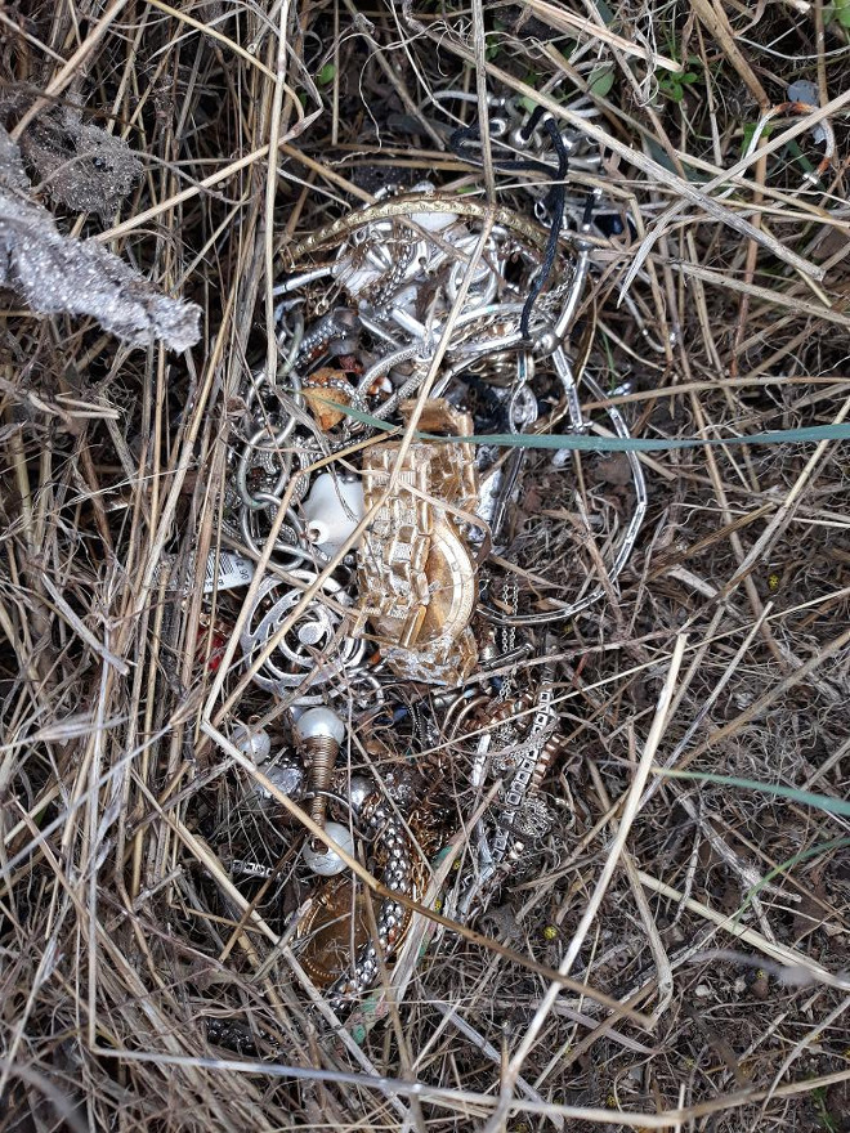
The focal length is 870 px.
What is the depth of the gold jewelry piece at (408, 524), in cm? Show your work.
Edges: (415, 400), (412, 679)
Physical size ~ 7.7 cm
Size in pixels = sqrt((415 - 412)**2 + (679 - 400)**2) = 279 px
Distance = focal length * physical size / size in pixels = 870 * 7.7 / 279 = 24.0 cm
